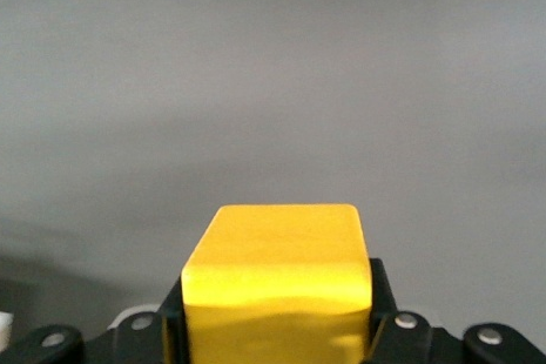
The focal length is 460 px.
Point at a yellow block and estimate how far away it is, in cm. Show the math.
Location: (275, 277)
Opposite edges: (184, 305), (370, 305)
Size in pixels = 370 − 184 = 186 px
Actual size ≈ 4.9 cm
Distance from the camera = focal length × actual size ÷ size in pixels = 460 × 4.9 ÷ 186 = 12.1 cm
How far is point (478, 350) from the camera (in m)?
0.10
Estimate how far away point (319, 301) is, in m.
0.12
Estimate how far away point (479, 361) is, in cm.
10.2
